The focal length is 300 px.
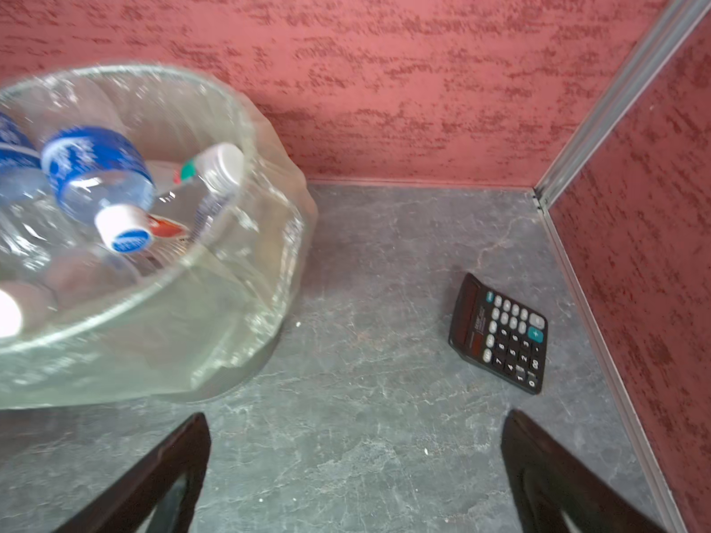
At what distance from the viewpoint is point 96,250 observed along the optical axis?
0.216 metres

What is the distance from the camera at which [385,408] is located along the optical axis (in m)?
0.403

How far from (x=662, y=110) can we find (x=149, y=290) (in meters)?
0.648

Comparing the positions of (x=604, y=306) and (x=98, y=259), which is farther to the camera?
(x=604, y=306)

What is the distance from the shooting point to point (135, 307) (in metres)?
0.163

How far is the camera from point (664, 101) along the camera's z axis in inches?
16.73

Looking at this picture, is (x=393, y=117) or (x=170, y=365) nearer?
(x=170, y=365)

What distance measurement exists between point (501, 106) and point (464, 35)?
137 millimetres

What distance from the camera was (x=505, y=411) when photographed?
0.408 m

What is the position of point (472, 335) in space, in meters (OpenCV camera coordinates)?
(0.167, 0.091, 0.431)

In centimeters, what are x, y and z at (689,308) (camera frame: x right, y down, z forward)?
(43.2, 5.0, 39.3)

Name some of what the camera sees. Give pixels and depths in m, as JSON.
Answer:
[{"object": "bin", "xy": [225, 114], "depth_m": 0.272}]

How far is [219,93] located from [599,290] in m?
0.640

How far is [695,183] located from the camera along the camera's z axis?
1.274 feet

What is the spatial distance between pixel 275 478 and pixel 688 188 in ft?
2.056

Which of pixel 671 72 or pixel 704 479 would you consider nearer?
pixel 704 479

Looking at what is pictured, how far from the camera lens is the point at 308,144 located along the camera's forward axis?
559mm

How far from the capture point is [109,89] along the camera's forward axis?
0.923 feet
